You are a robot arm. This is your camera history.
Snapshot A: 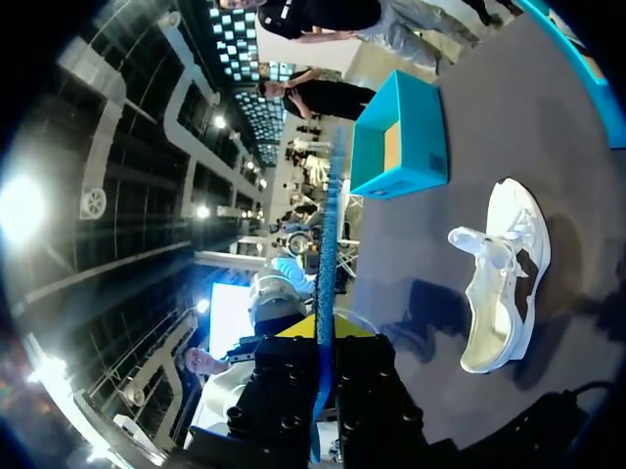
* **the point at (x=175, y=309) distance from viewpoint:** 4.6 meters
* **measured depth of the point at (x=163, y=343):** 3.8 meters
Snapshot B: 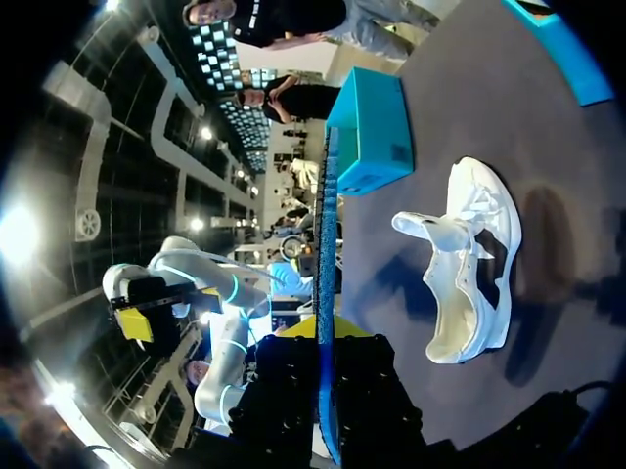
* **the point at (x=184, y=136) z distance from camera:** 4.5 meters
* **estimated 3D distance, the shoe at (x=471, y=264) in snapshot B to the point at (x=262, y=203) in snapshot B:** 7.0 meters
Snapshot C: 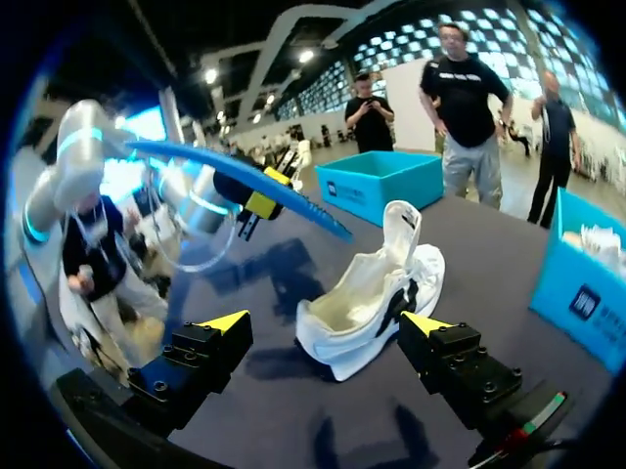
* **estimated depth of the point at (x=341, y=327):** 0.3 meters
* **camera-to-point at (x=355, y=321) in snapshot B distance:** 0.8 meters
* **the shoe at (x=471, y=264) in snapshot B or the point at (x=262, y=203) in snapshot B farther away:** the point at (x=262, y=203) in snapshot B
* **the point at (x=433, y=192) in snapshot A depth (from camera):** 0.5 meters
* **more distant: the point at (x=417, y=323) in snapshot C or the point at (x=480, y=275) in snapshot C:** the point at (x=480, y=275) in snapshot C
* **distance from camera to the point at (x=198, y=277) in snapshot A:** 5.7 meters
